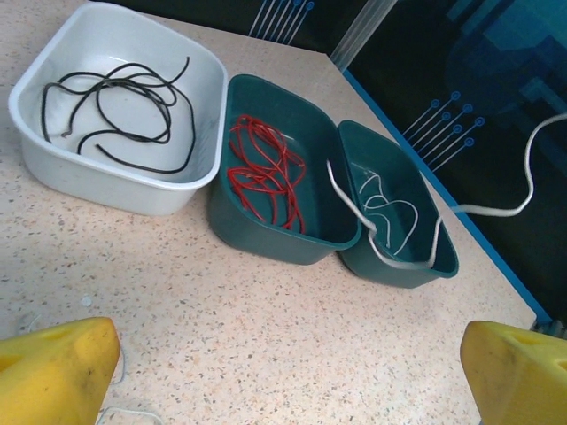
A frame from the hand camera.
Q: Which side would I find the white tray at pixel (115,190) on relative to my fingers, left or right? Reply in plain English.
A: From the hand's current position, the white tray at pixel (115,190) is to the left.
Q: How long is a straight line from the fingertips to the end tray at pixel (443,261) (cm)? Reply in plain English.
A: The straight-line distance between the gripper tips and the end tray at pixel (443,261) is 41.6 cm.
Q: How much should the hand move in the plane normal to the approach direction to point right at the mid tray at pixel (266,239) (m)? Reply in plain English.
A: In the gripper's frame, pointing the fingers straight at the mid tray at pixel (266,239) calls for a shift of 0.021 m left and 0.096 m down.
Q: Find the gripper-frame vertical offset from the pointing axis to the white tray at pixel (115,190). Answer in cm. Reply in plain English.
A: In the gripper's frame, the vertical correction needed to align with the white tray at pixel (115,190) is 3.9 cm down.
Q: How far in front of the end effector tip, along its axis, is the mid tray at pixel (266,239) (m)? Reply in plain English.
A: Ignoring sideways offset, the mid tray at pixel (266,239) is ahead of the fingertips along the gripper's axis by 0.207 m.
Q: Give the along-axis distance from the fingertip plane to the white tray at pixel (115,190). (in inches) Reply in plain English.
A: The approach-axis offset between the TCP and the white tray at pixel (115,190) is 7.4 in.
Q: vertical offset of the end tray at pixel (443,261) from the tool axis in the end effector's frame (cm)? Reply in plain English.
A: In the tool frame, the vertical correction needed to align with the end tray at pixel (443,261) is 19.0 cm down.
